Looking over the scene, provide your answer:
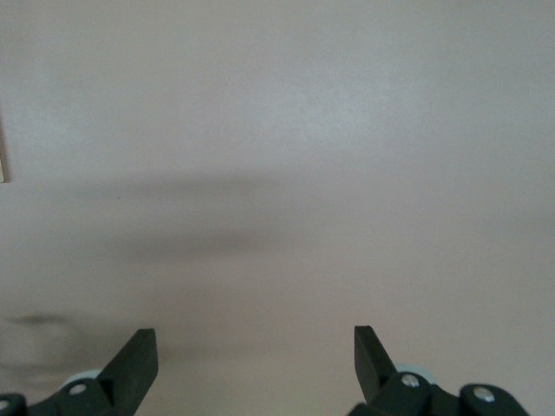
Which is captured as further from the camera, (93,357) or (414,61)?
(93,357)

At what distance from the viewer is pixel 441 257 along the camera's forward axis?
59.1 cm

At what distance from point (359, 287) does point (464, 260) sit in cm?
19.2

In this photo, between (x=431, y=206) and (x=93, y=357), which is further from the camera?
(x=93, y=357)

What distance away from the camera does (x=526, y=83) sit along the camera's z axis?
1.742 ft

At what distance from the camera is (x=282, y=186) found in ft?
1.85

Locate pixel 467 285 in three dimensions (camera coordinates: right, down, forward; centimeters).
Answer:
(34.0, 13.8, 60.2)

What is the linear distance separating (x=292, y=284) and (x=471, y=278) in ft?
1.05

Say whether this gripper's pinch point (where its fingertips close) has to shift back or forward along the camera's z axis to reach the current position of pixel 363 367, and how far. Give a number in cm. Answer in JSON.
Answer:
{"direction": "back", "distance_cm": 2.4}

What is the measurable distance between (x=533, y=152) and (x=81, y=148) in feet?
2.46

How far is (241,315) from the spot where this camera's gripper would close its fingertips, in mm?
471

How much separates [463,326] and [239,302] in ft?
1.37

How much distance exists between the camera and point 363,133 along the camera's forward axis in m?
0.55

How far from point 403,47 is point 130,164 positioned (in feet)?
1.56

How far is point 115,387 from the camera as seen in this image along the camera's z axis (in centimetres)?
11.5

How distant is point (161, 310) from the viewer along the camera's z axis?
60.9 cm

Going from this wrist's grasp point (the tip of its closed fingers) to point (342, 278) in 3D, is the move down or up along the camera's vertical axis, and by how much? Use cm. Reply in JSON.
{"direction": "down", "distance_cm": 6.4}

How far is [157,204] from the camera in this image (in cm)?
56.9

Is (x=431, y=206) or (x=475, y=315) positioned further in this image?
(x=475, y=315)

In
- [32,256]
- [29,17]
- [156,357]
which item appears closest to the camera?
[156,357]

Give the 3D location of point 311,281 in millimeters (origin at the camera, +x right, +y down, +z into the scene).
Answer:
(57, 128, 599)

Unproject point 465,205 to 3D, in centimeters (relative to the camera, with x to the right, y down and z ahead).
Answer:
(31.8, -0.6, 57.2)

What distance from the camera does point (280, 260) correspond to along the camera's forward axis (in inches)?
23.25

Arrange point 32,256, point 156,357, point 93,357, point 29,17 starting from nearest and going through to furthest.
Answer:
point 156,357 < point 29,17 < point 32,256 < point 93,357

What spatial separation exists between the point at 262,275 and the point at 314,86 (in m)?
0.33

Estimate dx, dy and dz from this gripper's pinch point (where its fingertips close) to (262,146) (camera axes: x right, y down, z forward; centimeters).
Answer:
(-1.8, -16.2, 38.7)

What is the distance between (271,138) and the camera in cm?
54.8
